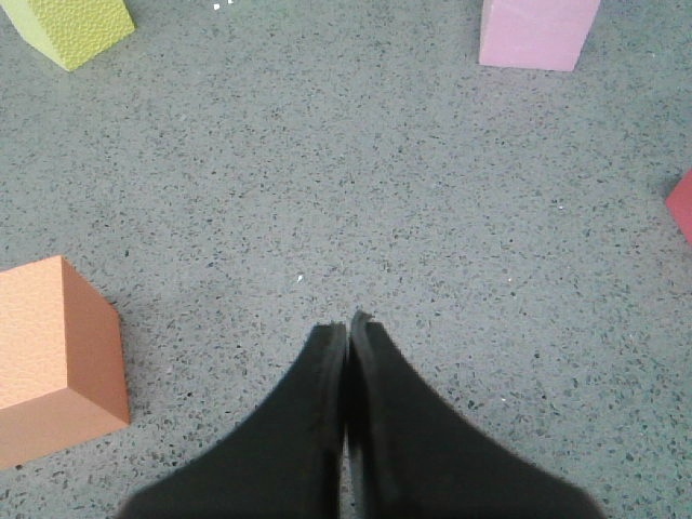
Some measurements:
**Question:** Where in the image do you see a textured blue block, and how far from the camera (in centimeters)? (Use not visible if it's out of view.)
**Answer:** not visible

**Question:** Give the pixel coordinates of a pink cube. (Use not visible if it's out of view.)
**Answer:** (537, 31)

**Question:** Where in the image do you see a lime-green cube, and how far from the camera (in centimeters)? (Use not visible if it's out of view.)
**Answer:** (66, 27), 36.2 centimetres

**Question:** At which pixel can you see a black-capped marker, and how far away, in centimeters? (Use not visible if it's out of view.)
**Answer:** not visible

